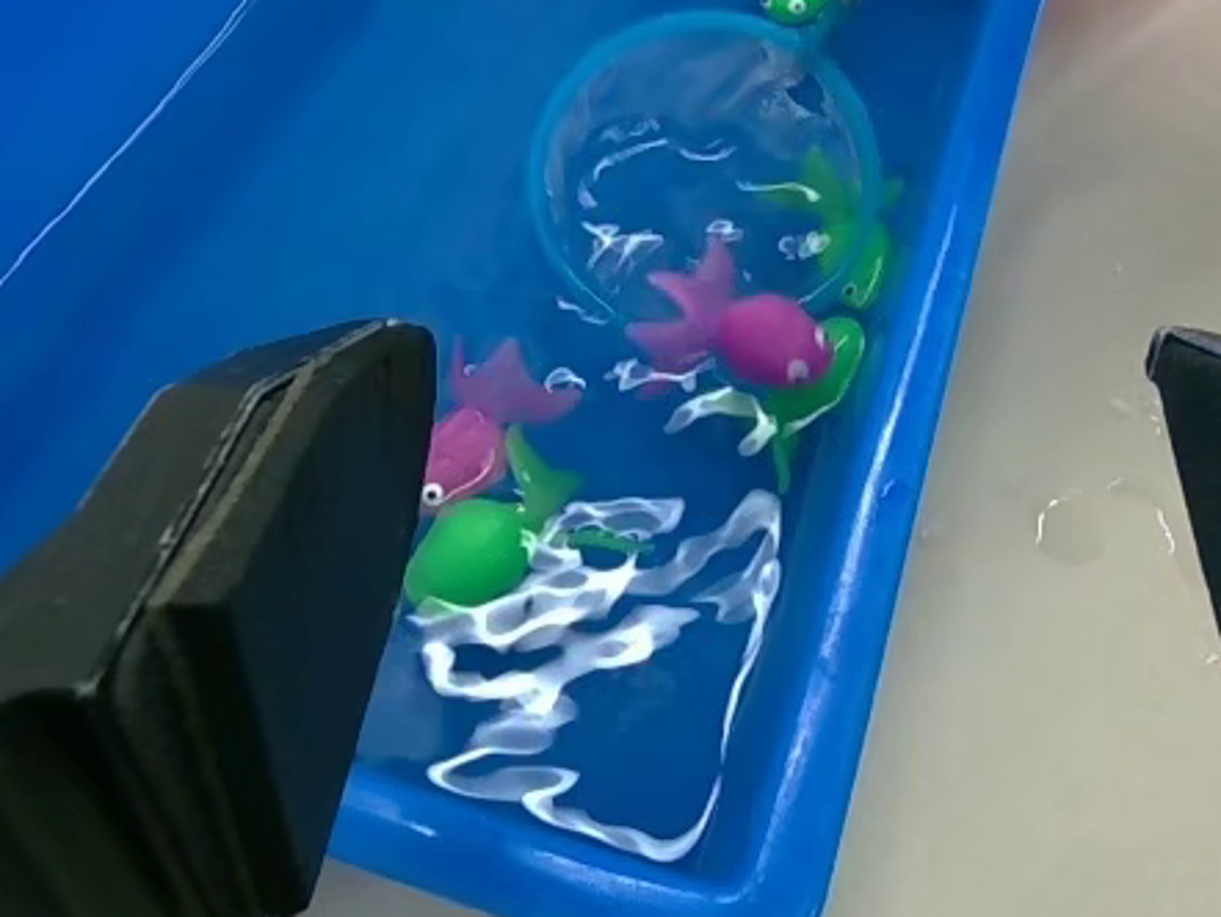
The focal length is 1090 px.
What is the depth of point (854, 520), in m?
0.153
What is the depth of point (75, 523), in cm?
6.1
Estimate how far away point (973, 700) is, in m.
0.202
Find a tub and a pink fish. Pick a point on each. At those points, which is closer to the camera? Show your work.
Tub: pixel (214, 89), depth ~ 24.5 cm
Pink fish: pixel (766, 338), depth ~ 20.8 cm
Depths: 20.8 < 24.5
Closer: pink fish
